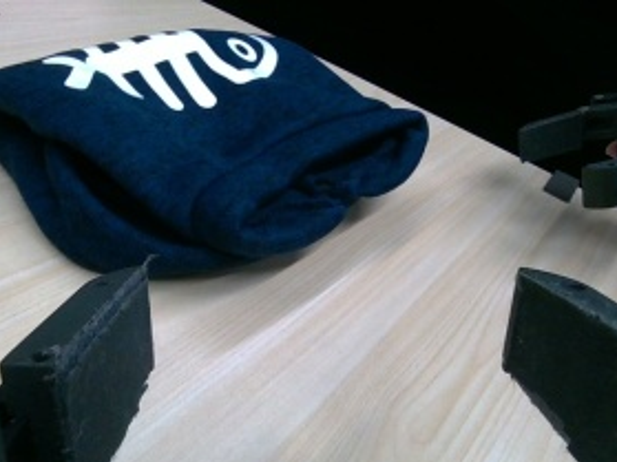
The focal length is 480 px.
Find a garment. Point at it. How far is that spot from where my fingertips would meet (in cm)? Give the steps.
Where the fingertips would meet: at (328, 297), depth ≈ 11.4 cm
Garment: at (184, 142), depth ≈ 22.1 cm
Ahead = object depth − fingertip depth = 22.1 − 11.4 = 10.7 cm
Right of the fingertips ≈ -5.7 cm
Down from the fingertips ≈ -6.4 cm
Straight-line distance = √(ahead² + right² + down²) = √(10.7² + (-5.7)² + (-6.4)²) = 13.7 cm
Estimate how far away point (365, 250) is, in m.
0.256
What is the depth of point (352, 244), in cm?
25.8
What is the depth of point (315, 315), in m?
0.214
